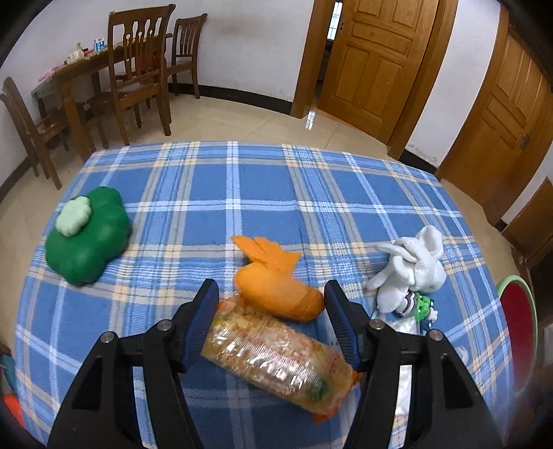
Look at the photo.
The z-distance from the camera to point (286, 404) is 9.3 centimetres.
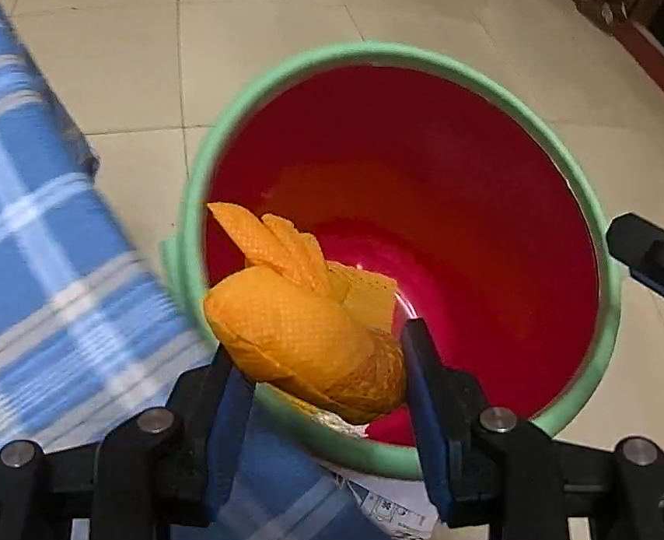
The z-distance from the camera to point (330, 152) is 34.1 centimetres.
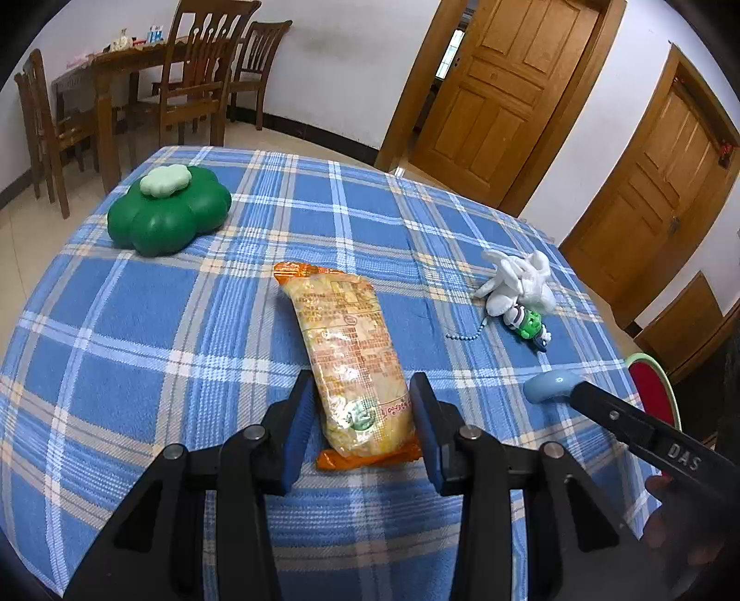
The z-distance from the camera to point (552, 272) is 29.4 centimetres.
